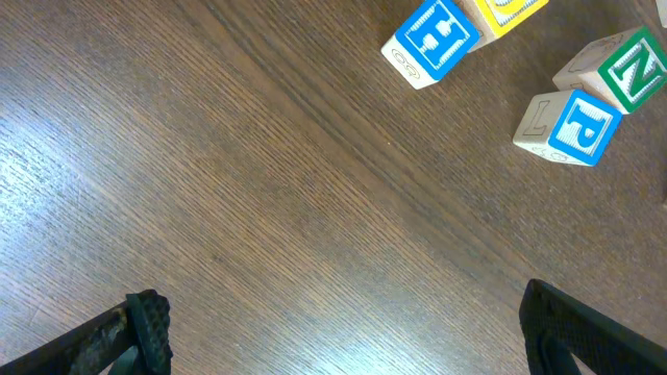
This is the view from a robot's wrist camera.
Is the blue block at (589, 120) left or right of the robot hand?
right
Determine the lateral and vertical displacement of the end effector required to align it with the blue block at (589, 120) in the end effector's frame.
right by 127mm, up by 29mm
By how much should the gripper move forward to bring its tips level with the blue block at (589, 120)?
94mm
